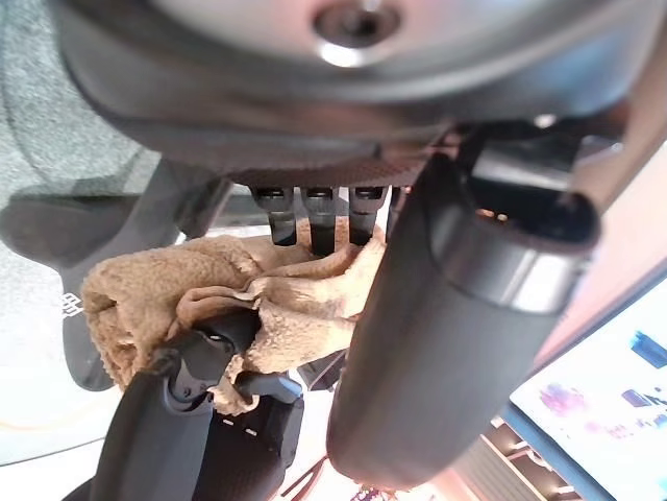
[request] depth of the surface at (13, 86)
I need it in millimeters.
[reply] 405 millimeters
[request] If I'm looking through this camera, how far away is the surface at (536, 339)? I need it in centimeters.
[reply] 5.7 centimeters
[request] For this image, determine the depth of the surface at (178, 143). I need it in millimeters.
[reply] 60 millimeters
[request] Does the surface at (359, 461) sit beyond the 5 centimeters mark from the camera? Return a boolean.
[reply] true
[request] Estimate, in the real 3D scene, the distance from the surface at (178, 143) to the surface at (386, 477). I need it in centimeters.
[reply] 9.3 centimeters
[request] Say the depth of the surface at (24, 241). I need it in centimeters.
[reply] 48.2 centimeters
